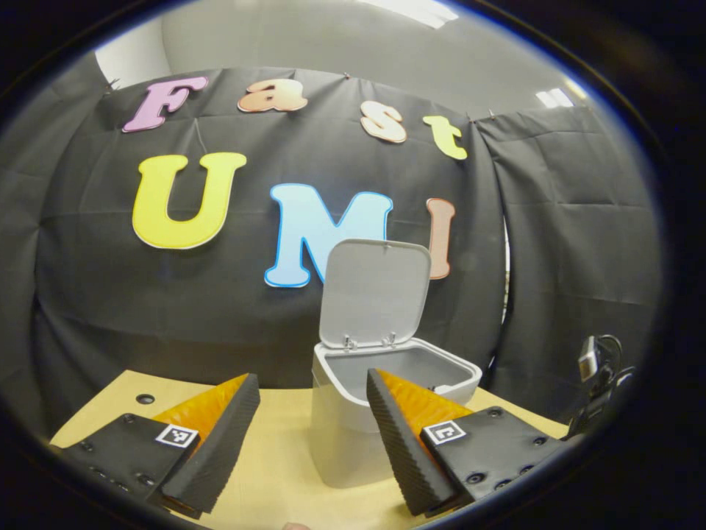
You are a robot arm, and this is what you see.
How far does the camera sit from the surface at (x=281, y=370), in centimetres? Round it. Looks like 64cm.
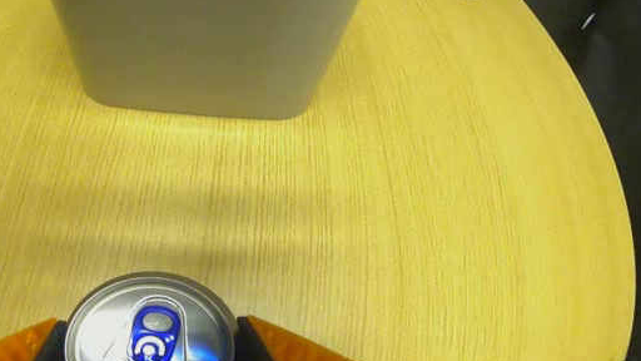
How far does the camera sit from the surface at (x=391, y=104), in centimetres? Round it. Looks like 32cm.
